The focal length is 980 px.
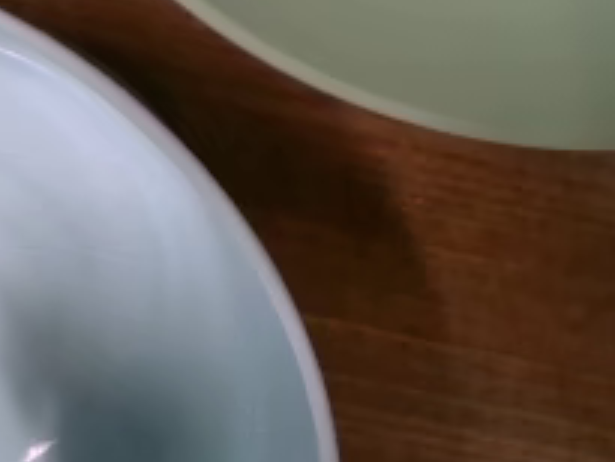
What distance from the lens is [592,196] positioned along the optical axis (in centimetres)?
14.3

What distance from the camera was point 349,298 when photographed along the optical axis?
0.485 feet

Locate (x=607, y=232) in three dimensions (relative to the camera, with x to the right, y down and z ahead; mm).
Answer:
(43, 0, 145)

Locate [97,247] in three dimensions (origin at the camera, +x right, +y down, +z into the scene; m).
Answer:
(-0.031, 0.002, 0.142)

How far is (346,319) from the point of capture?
0.149 m

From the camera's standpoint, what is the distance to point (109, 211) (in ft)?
0.460

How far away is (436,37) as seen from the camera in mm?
105

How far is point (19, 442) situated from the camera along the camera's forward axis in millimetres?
155

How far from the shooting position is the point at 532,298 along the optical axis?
149mm

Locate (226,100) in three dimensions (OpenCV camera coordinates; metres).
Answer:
(-0.012, -0.018, 0.136)

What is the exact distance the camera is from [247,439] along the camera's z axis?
0.431ft

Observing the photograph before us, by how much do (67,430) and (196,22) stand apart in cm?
6.7

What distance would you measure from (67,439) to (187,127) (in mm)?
54

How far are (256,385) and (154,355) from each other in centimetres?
2.9

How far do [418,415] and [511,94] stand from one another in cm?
7.3

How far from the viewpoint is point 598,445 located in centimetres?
15.9
